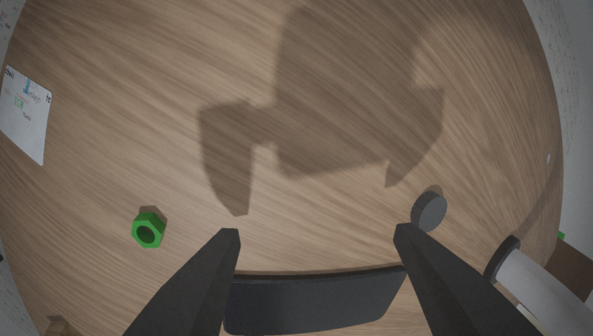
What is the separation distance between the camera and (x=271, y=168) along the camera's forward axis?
120 mm

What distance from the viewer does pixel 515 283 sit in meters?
0.178

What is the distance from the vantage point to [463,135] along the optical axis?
142 mm

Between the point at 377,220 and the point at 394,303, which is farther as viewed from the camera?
the point at 394,303

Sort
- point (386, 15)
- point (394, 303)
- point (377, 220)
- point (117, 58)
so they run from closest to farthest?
point (117, 58) → point (386, 15) → point (377, 220) → point (394, 303)

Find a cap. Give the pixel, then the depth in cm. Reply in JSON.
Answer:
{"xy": [429, 211], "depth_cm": 14.1}

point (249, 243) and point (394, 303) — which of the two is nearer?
point (249, 243)

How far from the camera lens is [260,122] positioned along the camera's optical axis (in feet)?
0.365

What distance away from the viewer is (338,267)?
152 millimetres

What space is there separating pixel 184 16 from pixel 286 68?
0.062 meters

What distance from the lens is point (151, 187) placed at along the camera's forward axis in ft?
0.356

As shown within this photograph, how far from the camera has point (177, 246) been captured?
0.122m

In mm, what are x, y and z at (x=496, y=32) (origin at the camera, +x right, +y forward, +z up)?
(190, 122, 128)

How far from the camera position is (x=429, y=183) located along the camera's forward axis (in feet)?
0.483

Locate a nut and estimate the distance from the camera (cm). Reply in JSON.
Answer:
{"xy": [143, 234], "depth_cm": 11.1}

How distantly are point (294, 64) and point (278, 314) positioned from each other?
0.171 meters

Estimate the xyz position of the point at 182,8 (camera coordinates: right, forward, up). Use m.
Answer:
(-0.059, 0.084, 0.082)

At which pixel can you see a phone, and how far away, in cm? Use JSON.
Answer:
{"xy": [309, 301], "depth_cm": 14.8}

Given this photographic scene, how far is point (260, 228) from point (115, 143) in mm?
100

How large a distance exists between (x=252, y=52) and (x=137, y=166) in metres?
0.088
